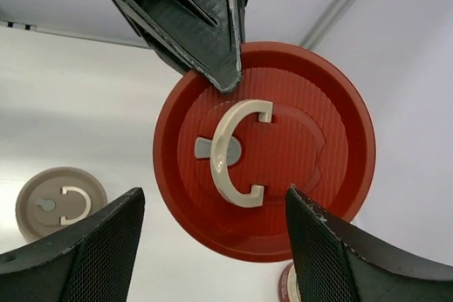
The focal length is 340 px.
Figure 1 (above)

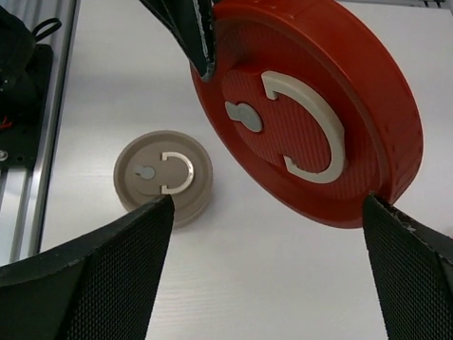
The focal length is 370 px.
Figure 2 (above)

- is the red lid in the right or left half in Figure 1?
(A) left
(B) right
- B
